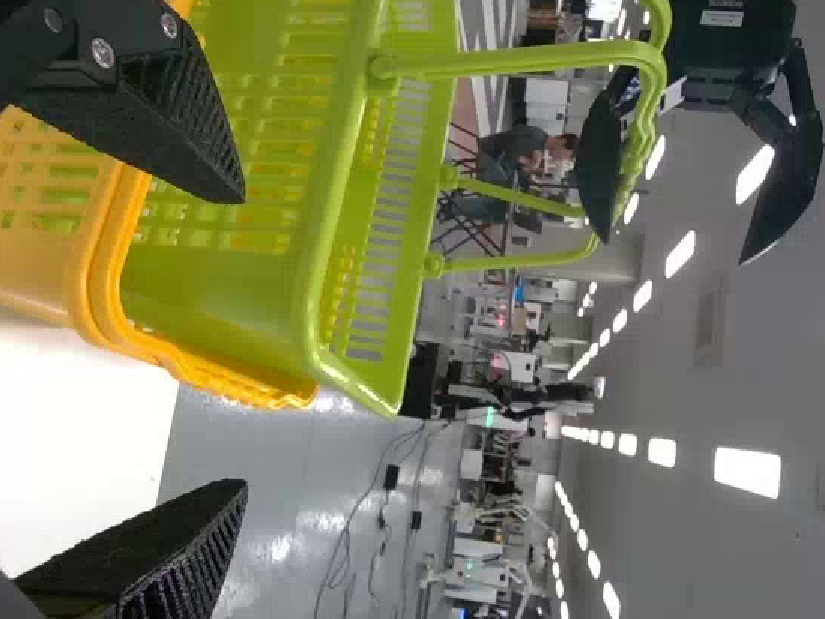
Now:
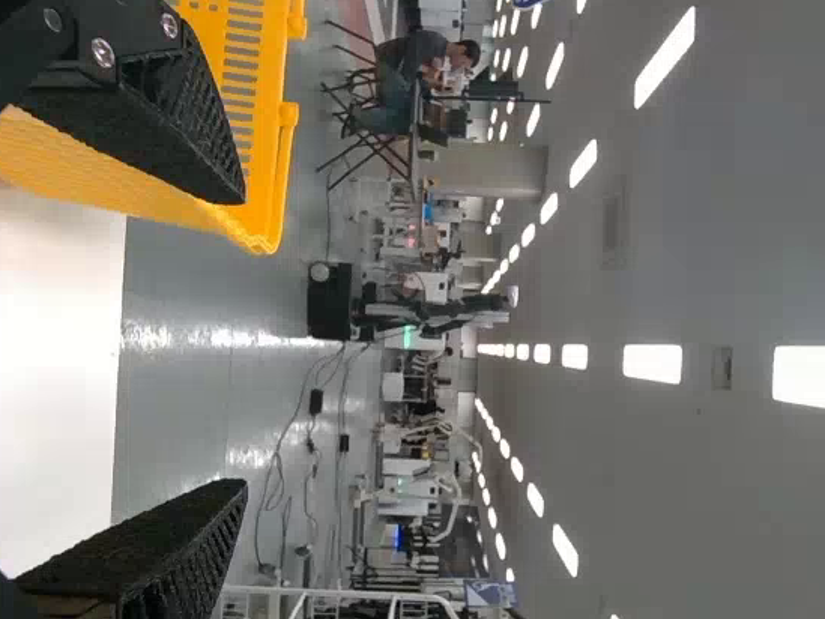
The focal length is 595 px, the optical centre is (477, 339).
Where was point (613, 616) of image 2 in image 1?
out of view
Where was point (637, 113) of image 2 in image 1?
[739, 209]
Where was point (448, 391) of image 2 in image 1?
[528, 472]
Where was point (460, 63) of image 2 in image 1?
[560, 155]
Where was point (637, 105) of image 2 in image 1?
[739, 201]
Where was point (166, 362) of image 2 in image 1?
[247, 435]
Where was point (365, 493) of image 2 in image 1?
[433, 574]
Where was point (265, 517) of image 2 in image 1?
[327, 594]
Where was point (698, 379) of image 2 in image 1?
[799, 496]
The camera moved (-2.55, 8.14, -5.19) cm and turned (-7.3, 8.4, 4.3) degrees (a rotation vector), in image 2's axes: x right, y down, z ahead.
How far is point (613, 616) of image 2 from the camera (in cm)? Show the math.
Same point in image 1: out of view, so can't triangulate
Depth by eye ≈ 528.2 cm
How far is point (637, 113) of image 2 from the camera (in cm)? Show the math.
Same point in image 1: (739, 209)
Lens distortion: small
Corrected for the turn = (739, 209) rotated by (7.3, -8.4, -4.3) degrees = (635, 120)
Parallax in y = 120 - 113 = 7 px, too small to triangulate
Depth by eye ≈ 527.1 cm
